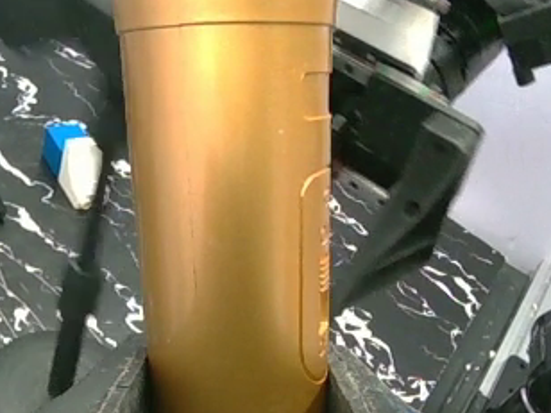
**Question:** Camera-to-surface at x=188, y=347 range?
**Answer:** 4.5 inches

**Question:** What's the camera depth reading for the surface at x=242, y=229?
**Answer:** 4.3 inches

**Question:** distance from camera to the surface at x=176, y=160?
**Answer:** 4.3 inches

**Question:** Work out how much farther the surface at x=426, y=42 lies from the camera than the surface at x=176, y=351 does.
**Answer:** 8.2 inches

**Question:** Depth to the surface at x=360, y=0, please.
**Answer:** 12.0 inches

**Question:** Give me the depth of the surface at x=501, y=106.
**Answer:** 30.3 inches

**Question:** In three-dimensional space, how far apart are the surface at x=176, y=160 and the surface at x=360, y=0?
**Answer:** 8.6 inches

